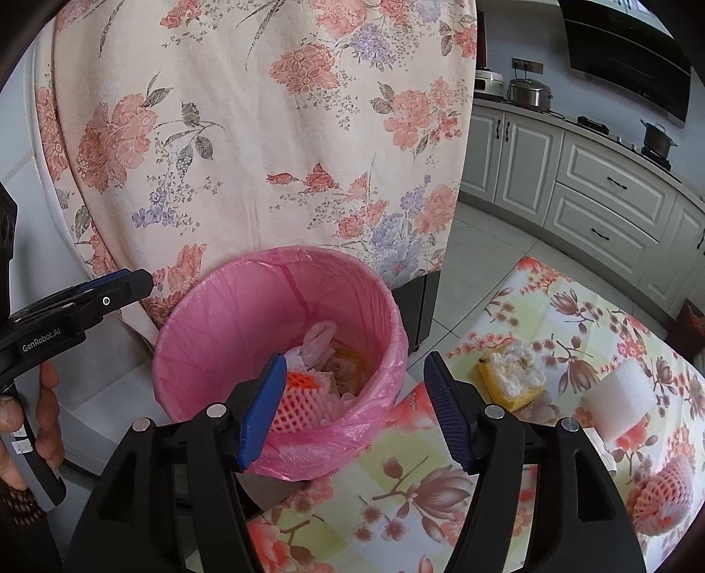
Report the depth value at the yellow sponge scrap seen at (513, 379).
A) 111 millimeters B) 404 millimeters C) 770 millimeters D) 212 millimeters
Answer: D
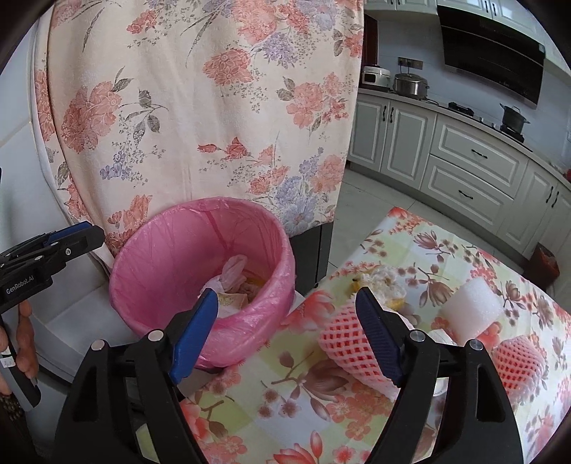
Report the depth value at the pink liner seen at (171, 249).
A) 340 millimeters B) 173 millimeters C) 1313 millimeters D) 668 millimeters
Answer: A
